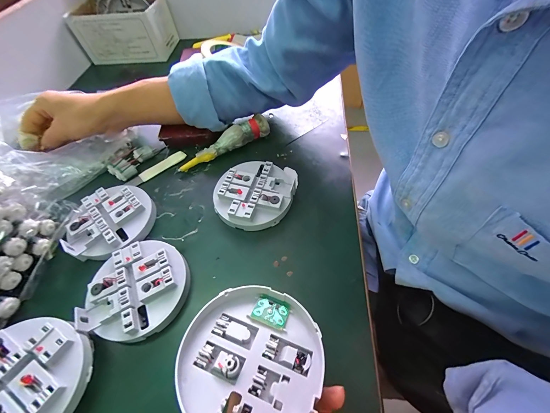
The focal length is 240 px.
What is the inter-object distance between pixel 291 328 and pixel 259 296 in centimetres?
3.9

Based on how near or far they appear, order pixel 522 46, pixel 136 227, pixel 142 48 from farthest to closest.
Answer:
pixel 142 48 > pixel 136 227 > pixel 522 46

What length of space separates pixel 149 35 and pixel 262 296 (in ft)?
1.972

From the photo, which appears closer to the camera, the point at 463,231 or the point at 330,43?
the point at 463,231

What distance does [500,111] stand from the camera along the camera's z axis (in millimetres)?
141

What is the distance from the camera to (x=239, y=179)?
0.326 m

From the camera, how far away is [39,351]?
8.27 inches

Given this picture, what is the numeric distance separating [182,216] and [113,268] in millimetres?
95

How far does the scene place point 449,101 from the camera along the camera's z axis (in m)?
0.164

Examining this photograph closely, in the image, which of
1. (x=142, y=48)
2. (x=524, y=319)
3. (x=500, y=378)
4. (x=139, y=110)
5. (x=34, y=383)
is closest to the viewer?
(x=500, y=378)

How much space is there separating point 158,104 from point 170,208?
163 millimetres

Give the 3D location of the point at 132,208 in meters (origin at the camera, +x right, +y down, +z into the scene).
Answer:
(-0.181, 0.002, 0.309)

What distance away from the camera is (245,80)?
33.3 centimetres

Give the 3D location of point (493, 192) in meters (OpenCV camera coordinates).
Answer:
(0.141, -0.009, 0.157)

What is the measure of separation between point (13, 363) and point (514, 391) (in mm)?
379

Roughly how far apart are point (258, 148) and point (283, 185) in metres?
0.101

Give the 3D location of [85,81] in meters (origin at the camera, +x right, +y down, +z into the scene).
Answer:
(-0.407, -0.269, 0.523)

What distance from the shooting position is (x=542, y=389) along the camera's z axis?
0.154 meters

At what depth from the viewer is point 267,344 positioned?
19.3cm

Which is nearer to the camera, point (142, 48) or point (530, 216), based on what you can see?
point (530, 216)

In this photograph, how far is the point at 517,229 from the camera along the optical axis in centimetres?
15.2

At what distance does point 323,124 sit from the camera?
40.5 centimetres

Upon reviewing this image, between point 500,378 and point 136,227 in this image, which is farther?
point 136,227
